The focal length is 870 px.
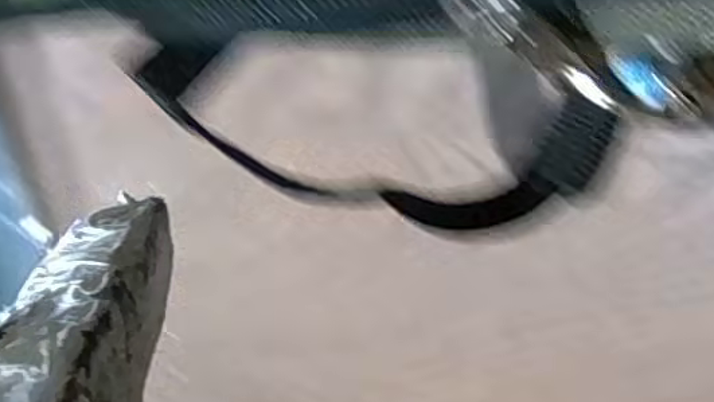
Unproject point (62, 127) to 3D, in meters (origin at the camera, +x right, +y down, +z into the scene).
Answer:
(-0.163, -0.039, 0.497)

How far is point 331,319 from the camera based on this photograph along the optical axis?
397 mm

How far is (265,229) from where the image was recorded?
0.410 m

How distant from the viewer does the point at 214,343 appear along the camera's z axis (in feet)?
1.509

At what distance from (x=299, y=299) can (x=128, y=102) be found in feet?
0.443

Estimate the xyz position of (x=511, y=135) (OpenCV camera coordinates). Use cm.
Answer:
(5.5, -2.3, 31.1)

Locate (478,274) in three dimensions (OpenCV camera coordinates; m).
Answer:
(0.047, 0.029, 0.337)

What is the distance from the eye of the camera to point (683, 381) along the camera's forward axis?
11.43 inches

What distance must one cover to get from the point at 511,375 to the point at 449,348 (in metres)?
0.030

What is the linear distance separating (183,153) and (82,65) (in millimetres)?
82

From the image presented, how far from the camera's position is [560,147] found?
29.0 centimetres

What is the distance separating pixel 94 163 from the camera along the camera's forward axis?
485mm

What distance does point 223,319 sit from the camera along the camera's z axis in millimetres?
449

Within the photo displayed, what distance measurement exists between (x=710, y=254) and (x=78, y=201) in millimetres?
355

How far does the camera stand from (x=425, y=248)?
13.77 inches

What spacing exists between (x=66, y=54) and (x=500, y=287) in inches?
10.87

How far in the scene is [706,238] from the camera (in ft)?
0.897

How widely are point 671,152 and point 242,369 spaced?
25.9cm
